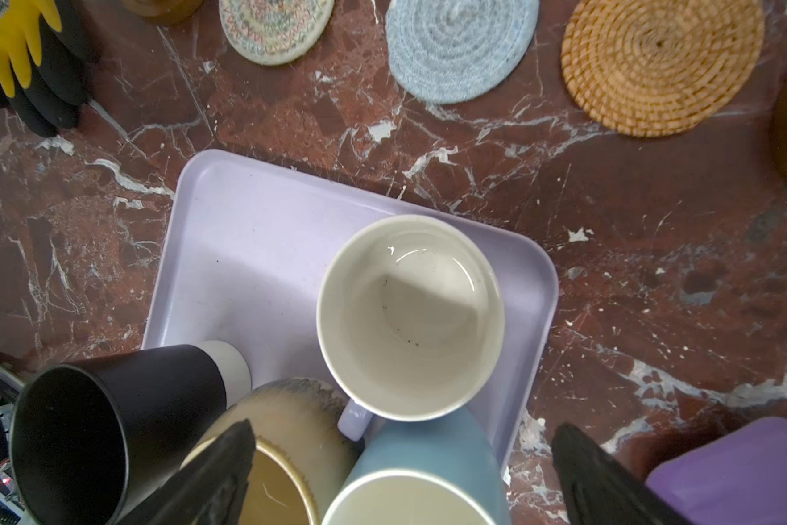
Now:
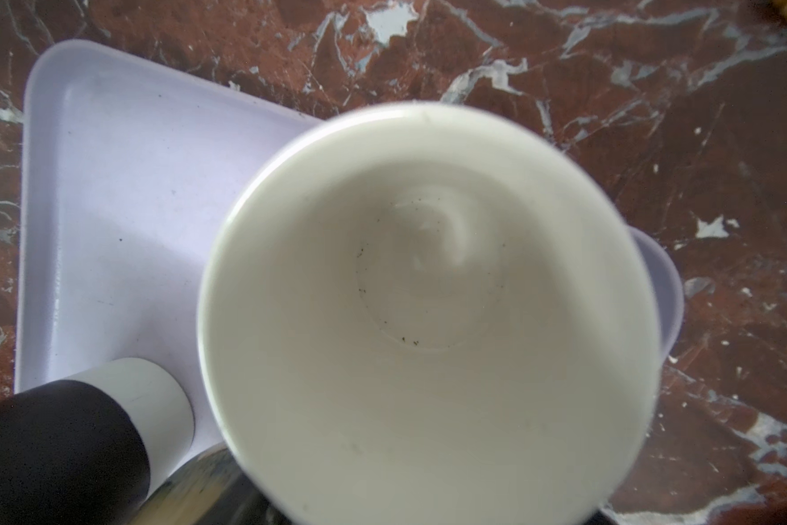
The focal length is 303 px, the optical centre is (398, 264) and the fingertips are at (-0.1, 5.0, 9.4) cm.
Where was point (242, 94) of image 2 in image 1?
[298, 172]
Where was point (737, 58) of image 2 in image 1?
[573, 140]
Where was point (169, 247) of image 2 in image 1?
[247, 264]
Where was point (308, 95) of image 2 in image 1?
[335, 171]
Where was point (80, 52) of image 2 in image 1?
[213, 156]
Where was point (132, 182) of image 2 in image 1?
[229, 226]
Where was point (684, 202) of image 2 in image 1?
[558, 221]
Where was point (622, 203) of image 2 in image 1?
[521, 223]
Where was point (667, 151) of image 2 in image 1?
[543, 191]
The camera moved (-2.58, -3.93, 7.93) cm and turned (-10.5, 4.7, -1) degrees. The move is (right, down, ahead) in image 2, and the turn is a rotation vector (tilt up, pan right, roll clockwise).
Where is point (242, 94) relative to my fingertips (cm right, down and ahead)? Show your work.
In image 1: (298, 172)
Lens distortion: small
Corrected for the turn = (298, 172) rotated by (10.5, -4.7, 1) degrees = (263, 100)
Shift in x = 263 - 242 = 21 px
Pixels from centre = 263 - 398 = -135 px
Depth = (focal length · move right - pixels from centre · move ahead) / shift = (303 · (-2.58) - (-135) · 7.93) / 21 = (-781.74 - (-1070.55)) / 21 = 288.81 / 21 = 13.8 cm
Right of the camera ≈ -7.2 cm
Down from the camera ≈ -7.3 cm
Offset = (right, down, depth) - fingertips = (-7.2, -7.3, 13.8) - (-0.1, 5.0, 9.4) = (-7.1, -12.3, 4.4) cm
Between the fingers? no
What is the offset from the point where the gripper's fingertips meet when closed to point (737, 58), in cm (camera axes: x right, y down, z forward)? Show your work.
In image 1: (573, 140)
Lens distortion: small
Corrected for the turn = (573, 140) rotated by (10.5, -4.7, 1) degrees = (559, 80)
Shift in x = 559 - 737 = -178 px
Pixels from centre = 559 - 398 = 161 px
Depth = (focal length · move right - pixels from centre · move ahead) / shift = (303 · (-2.58) - 161 · 7.93) / (-178) = (-781.74 - 1276.73) / (-178) = -2058.47 / (-178) = 11.6 cm
Right of the camera ≈ 13.0 cm
Down from the camera ≈ -7.4 cm
Offset = (right, down, depth) - fingertips = (13.0, -7.4, 11.6) - (-0.1, 5.0, 9.4) = (13.1, -12.4, 2.2) cm
Between the fingers? no
